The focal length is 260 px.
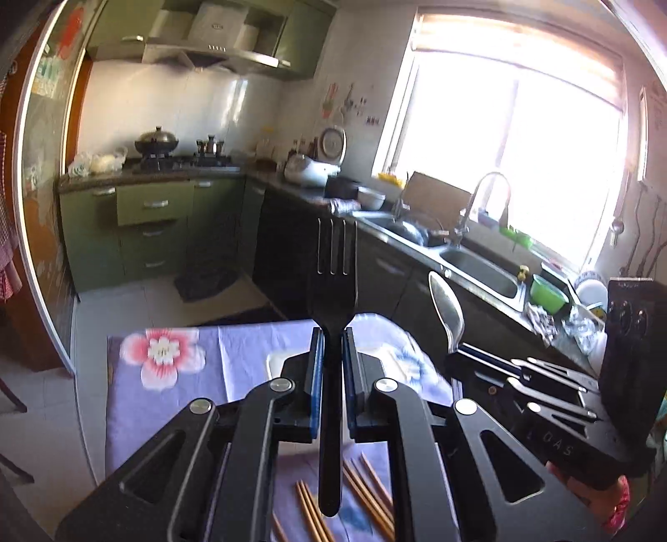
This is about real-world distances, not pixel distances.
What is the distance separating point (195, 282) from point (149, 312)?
0.438 meters

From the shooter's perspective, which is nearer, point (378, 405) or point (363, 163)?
point (378, 405)

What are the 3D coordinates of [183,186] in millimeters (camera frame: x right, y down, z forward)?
(-844, -493, 1229)

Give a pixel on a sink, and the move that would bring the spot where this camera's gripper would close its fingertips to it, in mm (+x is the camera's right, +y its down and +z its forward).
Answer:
[480,267], offset (684, -61, 912)

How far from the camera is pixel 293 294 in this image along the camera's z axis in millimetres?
1422

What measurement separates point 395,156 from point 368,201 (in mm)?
540

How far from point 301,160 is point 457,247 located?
99.8cm

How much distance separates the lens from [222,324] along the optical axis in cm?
143.1

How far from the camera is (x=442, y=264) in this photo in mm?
835

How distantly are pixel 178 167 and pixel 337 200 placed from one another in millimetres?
1051

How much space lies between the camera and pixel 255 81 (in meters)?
1.684

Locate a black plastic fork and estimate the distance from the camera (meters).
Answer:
(334, 284), 0.123 meters

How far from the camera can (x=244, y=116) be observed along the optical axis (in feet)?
5.974

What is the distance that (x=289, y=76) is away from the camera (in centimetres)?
165.9

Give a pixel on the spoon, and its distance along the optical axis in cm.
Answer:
[447, 311], 15.1 cm

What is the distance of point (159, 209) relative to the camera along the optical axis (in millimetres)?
1177

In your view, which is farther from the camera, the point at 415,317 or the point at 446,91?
the point at 446,91

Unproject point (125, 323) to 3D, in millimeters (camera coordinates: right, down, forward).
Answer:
(-1231, 299, 1142)

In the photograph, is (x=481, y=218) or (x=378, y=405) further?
(x=481, y=218)

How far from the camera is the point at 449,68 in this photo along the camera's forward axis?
43.64 inches
